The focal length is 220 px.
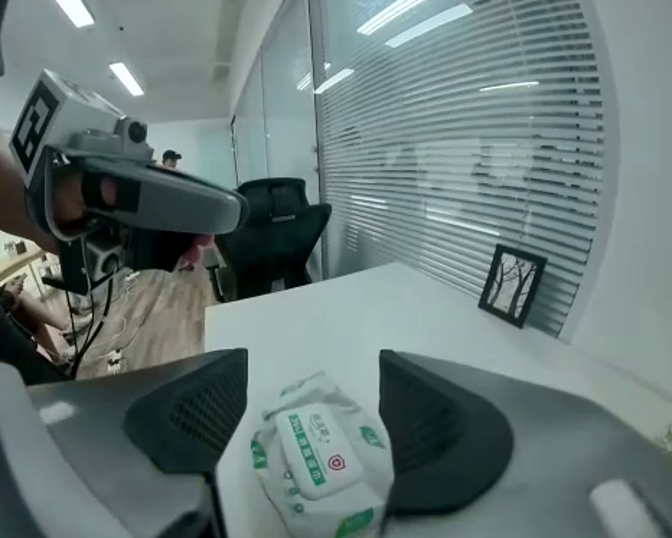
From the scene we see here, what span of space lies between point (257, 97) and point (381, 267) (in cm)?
228.1

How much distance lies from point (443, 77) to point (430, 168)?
253 mm

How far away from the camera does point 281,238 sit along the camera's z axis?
880mm

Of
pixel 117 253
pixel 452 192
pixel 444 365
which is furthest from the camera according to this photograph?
pixel 452 192

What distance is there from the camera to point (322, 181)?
3.571ft

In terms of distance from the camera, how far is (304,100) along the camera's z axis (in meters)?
1.010

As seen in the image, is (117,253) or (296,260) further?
(296,260)

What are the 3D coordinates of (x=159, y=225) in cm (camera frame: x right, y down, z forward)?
(-9.8, -2.2, 9.8)

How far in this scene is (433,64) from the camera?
424mm

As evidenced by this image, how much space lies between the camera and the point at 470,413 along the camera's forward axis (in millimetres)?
47

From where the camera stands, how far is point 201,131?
3.380m

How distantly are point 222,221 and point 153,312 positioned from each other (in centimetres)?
237.0

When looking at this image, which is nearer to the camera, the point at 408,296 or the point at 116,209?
the point at 116,209

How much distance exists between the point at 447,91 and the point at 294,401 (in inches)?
28.57

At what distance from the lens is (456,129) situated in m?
0.462

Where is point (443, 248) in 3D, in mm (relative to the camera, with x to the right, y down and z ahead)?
(314, -54, 612)

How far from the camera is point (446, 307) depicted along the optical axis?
0.498 m

